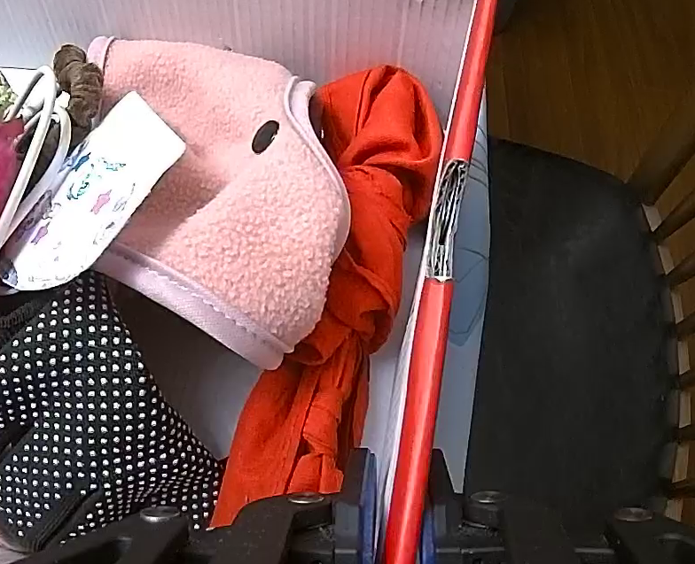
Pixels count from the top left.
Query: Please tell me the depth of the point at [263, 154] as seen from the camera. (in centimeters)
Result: 19.3 cm
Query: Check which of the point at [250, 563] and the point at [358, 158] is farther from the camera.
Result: the point at [358, 158]
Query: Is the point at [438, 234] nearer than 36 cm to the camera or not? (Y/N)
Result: Y
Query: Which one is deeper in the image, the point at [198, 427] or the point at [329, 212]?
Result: the point at [198, 427]
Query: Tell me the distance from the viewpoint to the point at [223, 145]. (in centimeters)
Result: 20.8 cm
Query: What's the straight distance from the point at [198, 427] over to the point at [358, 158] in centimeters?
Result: 10.5 cm
